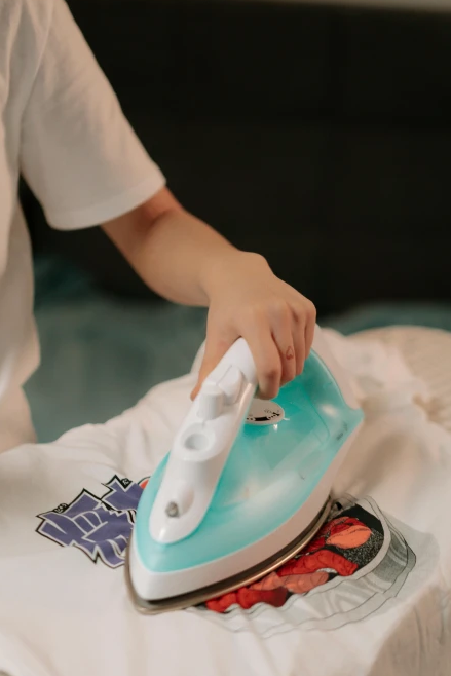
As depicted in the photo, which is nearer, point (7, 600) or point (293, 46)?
point (7, 600)

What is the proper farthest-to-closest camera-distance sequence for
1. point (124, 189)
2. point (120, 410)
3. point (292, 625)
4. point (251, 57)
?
point (251, 57), point (120, 410), point (124, 189), point (292, 625)

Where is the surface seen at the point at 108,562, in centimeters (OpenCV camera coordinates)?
(-7, 14, 48)

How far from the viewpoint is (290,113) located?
1.19 m

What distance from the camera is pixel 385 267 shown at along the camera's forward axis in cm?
129

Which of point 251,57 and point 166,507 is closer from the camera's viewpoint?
point 166,507

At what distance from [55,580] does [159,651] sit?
0.08m

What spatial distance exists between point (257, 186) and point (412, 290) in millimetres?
339

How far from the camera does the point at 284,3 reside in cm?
113

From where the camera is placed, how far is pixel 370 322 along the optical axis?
123 cm

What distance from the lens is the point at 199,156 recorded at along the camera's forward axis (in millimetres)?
1190

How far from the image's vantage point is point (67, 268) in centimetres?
121

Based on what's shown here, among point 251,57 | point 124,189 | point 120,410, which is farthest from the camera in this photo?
point 251,57

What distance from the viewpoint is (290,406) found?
574 millimetres

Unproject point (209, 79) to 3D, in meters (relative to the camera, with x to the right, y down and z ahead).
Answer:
(-0.02, -0.39, 1.15)

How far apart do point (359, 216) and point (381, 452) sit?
0.70 meters

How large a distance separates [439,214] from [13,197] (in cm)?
87

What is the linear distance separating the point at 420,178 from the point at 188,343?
505 millimetres

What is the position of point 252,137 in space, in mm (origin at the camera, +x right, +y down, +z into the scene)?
(42, -314, 1189)

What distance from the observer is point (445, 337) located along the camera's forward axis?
964 mm

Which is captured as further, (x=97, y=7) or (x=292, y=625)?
(x=97, y=7)

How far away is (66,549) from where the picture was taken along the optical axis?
485mm

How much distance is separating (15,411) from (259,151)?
687mm
